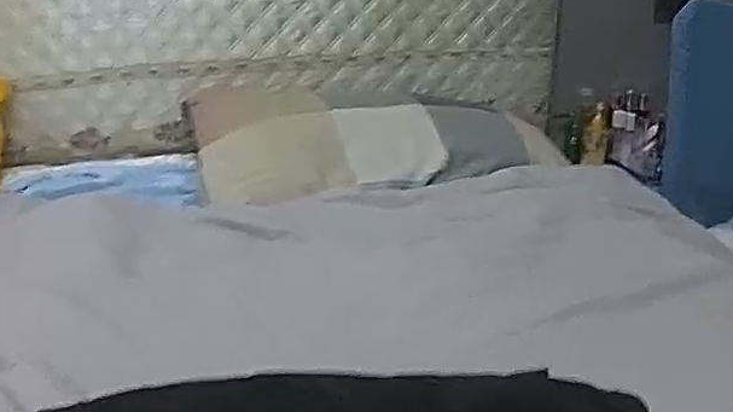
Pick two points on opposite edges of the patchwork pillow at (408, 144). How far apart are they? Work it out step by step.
Actual size ≈ 64.2 cm
Edges: (198, 144), (551, 144)
Size in pixels = 551 − 198 = 353 px
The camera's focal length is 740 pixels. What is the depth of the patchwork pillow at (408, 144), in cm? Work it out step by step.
Depth = focal length × actual size / size in pixels = 740 × 64.2 / 353 = 134.6 cm
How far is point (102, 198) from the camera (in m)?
1.061
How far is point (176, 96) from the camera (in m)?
1.420
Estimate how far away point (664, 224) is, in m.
1.067
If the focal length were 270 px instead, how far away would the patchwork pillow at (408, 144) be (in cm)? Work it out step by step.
Depth = focal length × actual size / size in pixels = 270 × 64.2 / 353 = 49.1 cm
